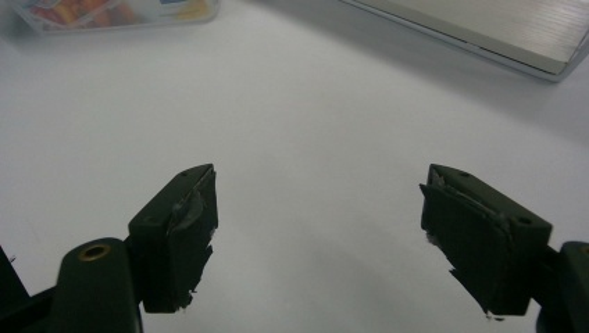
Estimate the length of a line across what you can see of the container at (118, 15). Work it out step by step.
Real size ~ 16.9 cm
Edges: (21, 16), (214, 16)
Apparent size = 214 - 21 = 193 px
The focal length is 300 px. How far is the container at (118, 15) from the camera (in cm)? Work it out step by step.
Depth = focal length * real size / apparent size = 300 * 16.9 / 193 = 26.3 cm
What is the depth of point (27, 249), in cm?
18.0
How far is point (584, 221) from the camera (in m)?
0.156
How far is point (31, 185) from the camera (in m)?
0.203
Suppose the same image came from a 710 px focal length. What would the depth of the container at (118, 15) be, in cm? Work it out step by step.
Depth = focal length * real size / apparent size = 710 * 16.9 / 193 = 62.2 cm
